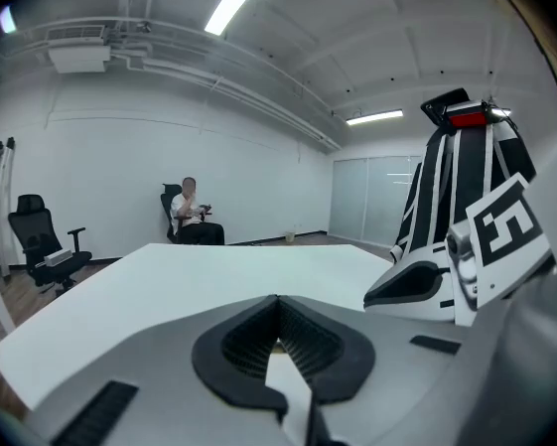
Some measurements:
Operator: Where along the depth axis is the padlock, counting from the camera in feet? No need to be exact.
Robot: No padlock in this image.
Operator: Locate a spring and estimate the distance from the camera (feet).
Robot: Can't see any spring.
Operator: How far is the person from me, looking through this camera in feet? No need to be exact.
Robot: About 6 feet.
